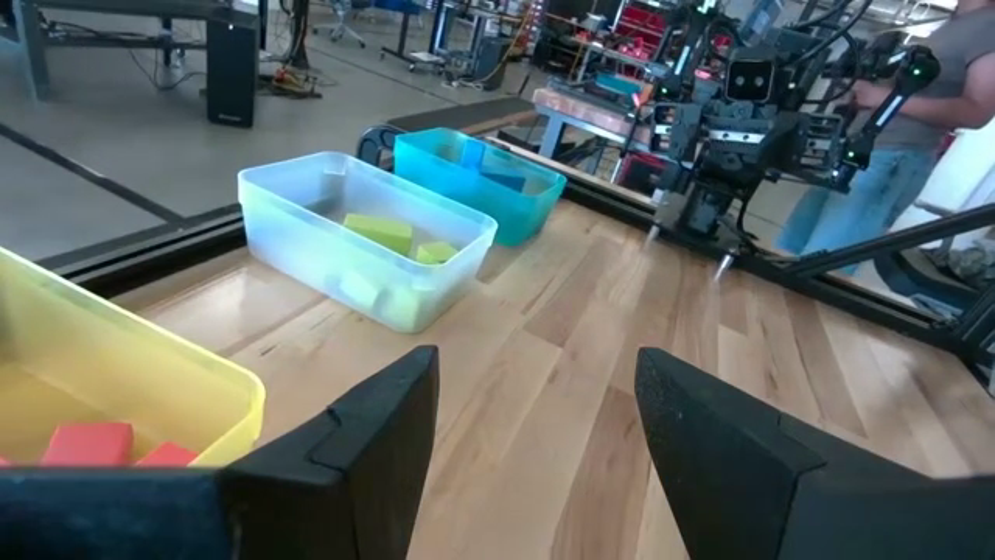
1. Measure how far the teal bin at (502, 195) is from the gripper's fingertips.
44.3 cm
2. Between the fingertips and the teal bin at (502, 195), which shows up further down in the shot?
the fingertips
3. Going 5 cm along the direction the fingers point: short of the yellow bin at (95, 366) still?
yes
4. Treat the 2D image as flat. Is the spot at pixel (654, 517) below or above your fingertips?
below
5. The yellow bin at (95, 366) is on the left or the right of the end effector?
left
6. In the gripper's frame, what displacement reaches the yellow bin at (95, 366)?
left 21.5 cm; down 6.9 cm; forward 12.5 cm
